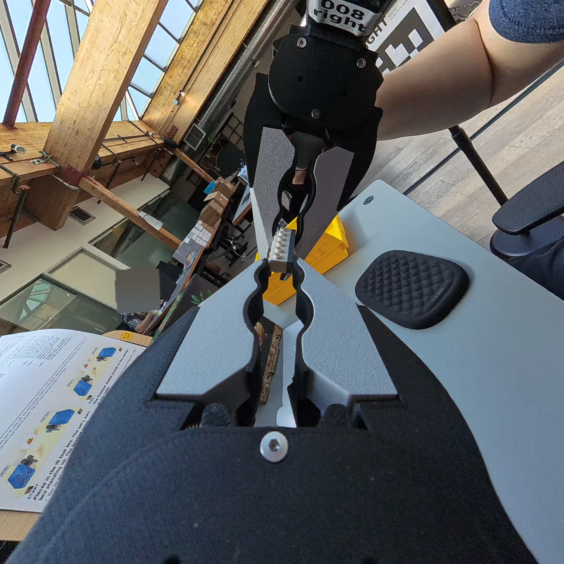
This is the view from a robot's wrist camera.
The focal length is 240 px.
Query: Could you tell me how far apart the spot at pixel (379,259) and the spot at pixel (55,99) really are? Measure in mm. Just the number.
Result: 6707
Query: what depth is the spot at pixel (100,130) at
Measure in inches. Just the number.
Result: 145.8
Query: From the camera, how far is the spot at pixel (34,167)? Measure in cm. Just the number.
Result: 354.7
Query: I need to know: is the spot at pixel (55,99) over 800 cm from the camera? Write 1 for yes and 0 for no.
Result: 0
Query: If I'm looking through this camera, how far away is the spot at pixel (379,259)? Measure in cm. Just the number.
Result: 48.2
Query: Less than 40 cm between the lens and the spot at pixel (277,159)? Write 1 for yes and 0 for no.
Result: 1
